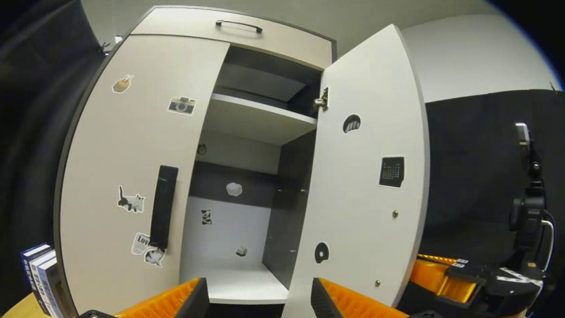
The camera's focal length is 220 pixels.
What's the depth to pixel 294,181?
55 centimeters
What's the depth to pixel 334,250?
29 centimeters
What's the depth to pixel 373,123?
28 centimeters
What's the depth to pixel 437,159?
92 centimeters
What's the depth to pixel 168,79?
34 centimeters
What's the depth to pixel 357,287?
22 centimeters
